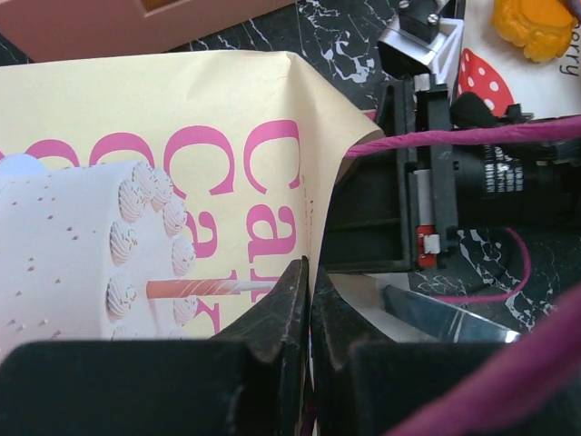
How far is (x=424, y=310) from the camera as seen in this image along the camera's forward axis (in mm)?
267

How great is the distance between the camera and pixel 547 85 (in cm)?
30.3

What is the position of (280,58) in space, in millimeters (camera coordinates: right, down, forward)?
(-5, -75, 185)

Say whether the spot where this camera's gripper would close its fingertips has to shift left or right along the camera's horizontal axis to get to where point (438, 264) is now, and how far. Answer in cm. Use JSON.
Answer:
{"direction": "right", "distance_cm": 6.5}

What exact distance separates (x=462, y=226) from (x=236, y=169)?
12.0 centimetres

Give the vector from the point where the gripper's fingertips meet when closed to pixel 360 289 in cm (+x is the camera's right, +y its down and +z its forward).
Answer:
(4.4, 3.1, 13.3)

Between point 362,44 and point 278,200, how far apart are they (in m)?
0.206

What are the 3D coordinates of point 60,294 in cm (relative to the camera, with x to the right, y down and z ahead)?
(-6.4, 2.2, 11.3)

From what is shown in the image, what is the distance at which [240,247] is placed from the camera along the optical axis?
0.554 ft

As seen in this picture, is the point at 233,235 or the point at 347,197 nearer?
the point at 233,235

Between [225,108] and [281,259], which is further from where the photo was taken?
[225,108]

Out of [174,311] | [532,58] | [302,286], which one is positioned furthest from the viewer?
[532,58]

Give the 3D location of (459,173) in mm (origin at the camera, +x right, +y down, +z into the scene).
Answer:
(83, -22, 187)

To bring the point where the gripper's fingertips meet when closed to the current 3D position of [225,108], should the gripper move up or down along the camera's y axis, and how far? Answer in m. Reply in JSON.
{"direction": "up", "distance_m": 0.071}

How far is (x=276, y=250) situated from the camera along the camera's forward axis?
0.162 meters

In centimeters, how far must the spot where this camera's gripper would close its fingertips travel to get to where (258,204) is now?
4.0

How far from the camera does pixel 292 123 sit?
0.175 meters

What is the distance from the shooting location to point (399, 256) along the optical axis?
194mm

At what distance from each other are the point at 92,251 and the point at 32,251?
1.7 cm

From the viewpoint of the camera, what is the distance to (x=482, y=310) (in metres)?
0.279

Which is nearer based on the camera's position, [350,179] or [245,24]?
[350,179]

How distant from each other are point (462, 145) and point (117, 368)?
0.191 metres

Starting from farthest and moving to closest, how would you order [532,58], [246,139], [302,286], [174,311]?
[532,58], [246,139], [174,311], [302,286]

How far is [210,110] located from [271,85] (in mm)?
31

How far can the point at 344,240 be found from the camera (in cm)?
20.8

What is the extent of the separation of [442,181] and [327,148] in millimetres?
68

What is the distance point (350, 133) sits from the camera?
14.8 centimetres
